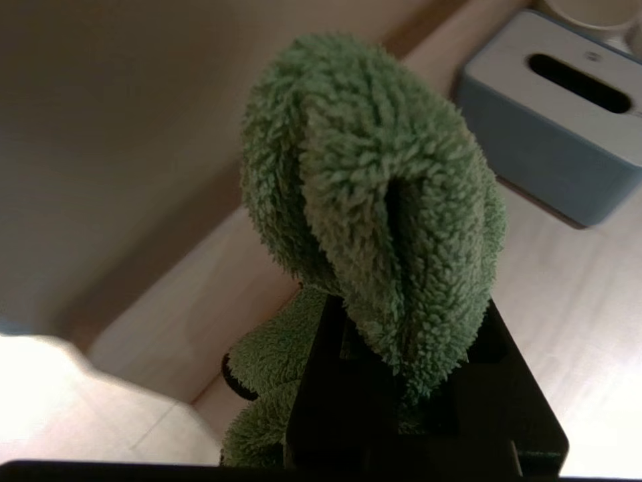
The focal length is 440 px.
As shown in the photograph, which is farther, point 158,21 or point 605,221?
point 605,221

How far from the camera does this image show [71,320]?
198mm

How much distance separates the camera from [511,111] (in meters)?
0.327

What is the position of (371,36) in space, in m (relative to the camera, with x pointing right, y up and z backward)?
(0.030, 0.120, -0.254)

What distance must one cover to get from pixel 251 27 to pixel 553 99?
0.250 metres

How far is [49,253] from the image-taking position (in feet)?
0.558

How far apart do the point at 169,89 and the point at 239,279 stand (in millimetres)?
127

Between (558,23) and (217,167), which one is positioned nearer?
(217,167)

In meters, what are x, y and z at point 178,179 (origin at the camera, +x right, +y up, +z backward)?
(-0.062, 0.027, -0.200)

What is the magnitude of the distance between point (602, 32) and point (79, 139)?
407mm

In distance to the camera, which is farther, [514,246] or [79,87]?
[514,246]

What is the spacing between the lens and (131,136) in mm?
166

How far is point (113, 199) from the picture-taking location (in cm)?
17.8

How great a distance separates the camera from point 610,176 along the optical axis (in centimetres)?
30.6

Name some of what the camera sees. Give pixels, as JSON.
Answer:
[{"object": "cloth", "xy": [366, 201]}]

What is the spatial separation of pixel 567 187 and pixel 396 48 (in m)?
0.187

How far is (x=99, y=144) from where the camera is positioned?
6.20 inches

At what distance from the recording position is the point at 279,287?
329 mm
